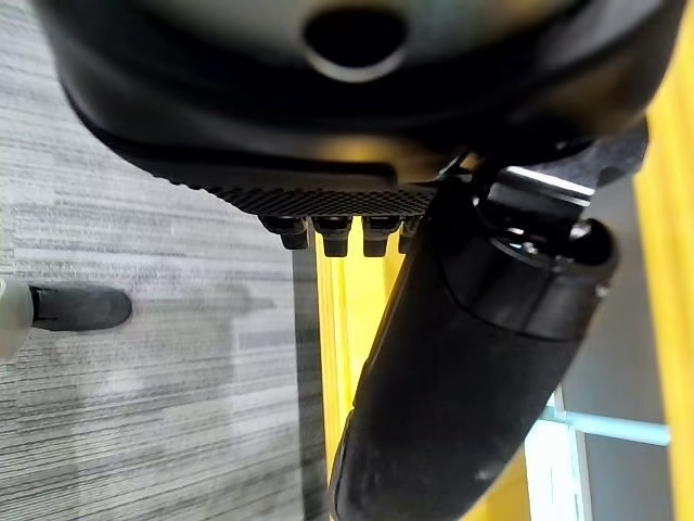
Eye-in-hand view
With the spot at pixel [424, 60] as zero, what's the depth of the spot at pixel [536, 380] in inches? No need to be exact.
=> approximately 1 inch
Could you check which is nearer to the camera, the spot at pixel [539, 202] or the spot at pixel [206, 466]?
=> the spot at pixel [539, 202]
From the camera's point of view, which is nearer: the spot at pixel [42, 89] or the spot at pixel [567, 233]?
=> the spot at pixel [567, 233]
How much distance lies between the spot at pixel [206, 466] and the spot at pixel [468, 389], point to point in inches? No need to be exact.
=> approximately 25 inches
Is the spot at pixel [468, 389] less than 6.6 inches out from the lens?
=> yes
